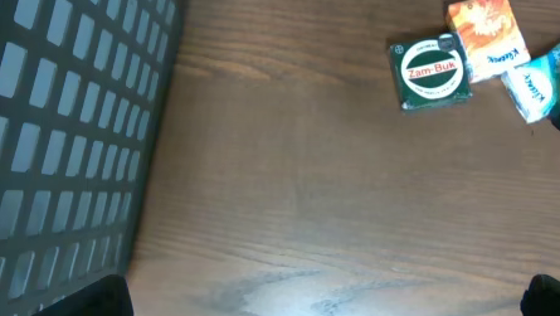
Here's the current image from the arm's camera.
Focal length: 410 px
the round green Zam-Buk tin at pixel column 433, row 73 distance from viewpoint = 35.7 cm
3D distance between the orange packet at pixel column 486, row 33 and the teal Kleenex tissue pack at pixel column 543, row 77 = 6.3 cm
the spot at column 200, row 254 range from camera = 40.1 cm
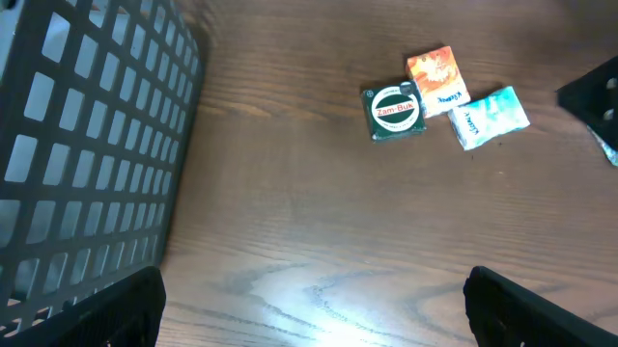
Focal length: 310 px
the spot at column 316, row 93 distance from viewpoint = 40.6 cm
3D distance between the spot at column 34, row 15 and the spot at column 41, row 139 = 6.4 cm
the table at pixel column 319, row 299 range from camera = 37.5 cm
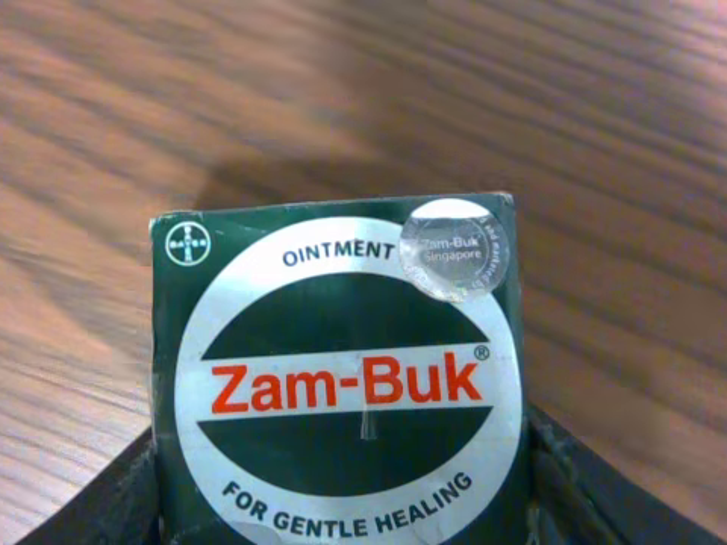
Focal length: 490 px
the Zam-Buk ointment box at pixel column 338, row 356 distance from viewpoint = 7.7 cm
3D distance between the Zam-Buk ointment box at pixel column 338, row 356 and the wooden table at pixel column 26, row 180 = 8.6 cm
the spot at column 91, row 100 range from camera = 10.9 cm
